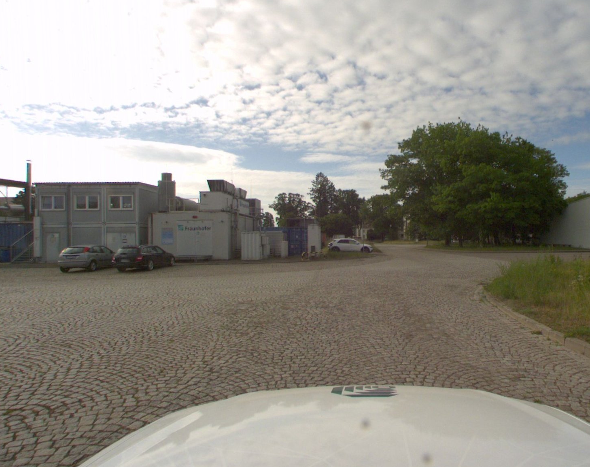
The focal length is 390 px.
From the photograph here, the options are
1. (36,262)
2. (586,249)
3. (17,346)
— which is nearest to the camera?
(17,346)

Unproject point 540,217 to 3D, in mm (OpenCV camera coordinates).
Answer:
(29390, -1835, 42579)

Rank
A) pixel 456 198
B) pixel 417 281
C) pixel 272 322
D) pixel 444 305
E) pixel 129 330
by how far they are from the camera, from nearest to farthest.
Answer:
pixel 129 330, pixel 272 322, pixel 444 305, pixel 417 281, pixel 456 198

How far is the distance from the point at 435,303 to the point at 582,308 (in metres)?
3.32

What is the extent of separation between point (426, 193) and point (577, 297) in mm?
39592

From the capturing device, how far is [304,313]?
845 cm

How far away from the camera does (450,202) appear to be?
4279 centimetres

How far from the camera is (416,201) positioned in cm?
4819

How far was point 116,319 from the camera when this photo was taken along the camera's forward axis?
817cm

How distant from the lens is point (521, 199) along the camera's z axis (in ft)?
123

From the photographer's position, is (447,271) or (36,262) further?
(36,262)

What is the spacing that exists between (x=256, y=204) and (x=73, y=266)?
61.5 feet

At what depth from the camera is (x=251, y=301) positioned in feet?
33.0

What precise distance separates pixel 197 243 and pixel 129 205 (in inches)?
409

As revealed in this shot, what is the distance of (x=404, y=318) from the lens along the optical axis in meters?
7.65

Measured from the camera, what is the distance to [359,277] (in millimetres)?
16249

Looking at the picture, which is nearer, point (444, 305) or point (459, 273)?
point (444, 305)

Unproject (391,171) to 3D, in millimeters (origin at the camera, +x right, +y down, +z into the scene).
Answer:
(12625, -7891, 49103)

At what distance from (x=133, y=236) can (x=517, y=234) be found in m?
44.1

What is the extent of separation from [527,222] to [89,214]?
131 feet

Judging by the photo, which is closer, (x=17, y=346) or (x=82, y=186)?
(x=17, y=346)

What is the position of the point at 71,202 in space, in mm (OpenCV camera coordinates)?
(-15677, -2158, 31530)

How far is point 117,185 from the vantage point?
31.1 metres
